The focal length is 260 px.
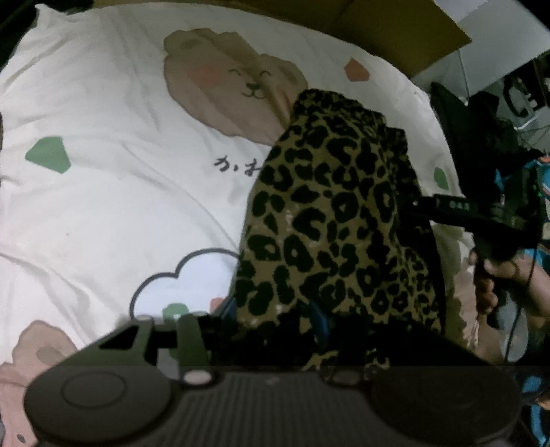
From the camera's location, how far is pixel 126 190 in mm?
186

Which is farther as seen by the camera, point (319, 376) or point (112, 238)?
point (112, 238)

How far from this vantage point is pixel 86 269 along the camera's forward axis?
164 millimetres

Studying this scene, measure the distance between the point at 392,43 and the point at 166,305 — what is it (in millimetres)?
589

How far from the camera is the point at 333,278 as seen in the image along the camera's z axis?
0.208 metres

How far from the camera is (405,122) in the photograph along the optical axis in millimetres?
361

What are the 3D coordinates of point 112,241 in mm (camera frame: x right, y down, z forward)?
(-127, -3, 176)

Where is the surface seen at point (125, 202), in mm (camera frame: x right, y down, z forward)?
(-121, -35, 184)

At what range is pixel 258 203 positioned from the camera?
192 mm

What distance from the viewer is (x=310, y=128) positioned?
0.209 m

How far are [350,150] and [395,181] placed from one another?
0.313ft

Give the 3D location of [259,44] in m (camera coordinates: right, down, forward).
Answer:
(-0.018, -0.277, 0.274)

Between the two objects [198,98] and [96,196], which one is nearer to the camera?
[96,196]

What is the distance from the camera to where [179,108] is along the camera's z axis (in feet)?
0.702

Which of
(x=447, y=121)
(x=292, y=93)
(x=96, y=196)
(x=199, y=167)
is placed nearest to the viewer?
(x=96, y=196)

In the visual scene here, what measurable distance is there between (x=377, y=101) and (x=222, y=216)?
1.064 feet

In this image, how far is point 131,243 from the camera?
18.2 cm

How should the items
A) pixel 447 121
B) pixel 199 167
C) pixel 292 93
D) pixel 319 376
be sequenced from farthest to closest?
pixel 447 121, pixel 292 93, pixel 199 167, pixel 319 376

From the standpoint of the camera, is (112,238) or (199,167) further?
(199,167)

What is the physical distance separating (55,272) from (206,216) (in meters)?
0.140

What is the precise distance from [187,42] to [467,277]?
1.810 feet

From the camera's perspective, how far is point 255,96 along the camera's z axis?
0.813 ft

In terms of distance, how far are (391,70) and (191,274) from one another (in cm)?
50.7
